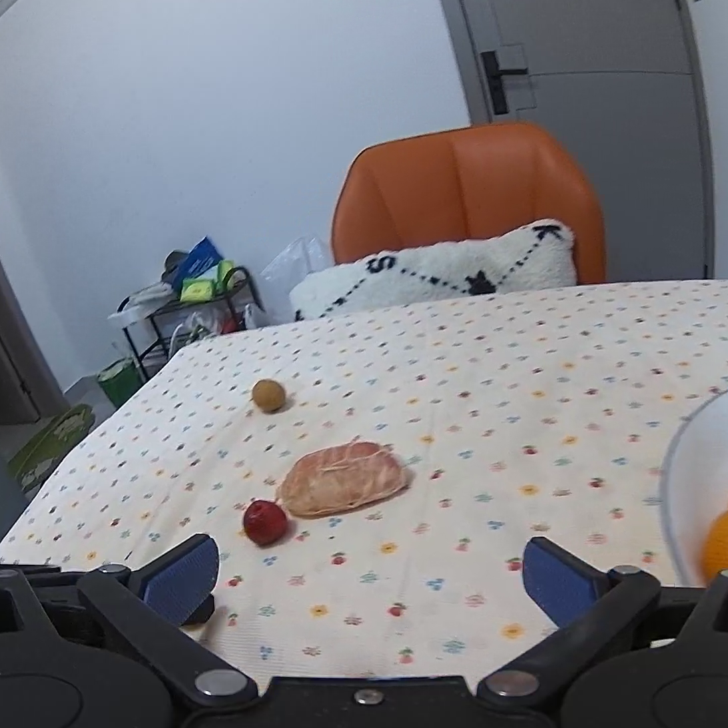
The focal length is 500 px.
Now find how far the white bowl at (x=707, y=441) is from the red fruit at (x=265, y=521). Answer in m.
The distance is about 0.231 meters.
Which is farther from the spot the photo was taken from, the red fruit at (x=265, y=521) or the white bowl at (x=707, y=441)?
That would be the red fruit.
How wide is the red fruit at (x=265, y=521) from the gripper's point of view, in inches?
About 1.0 inches, judging by the image.
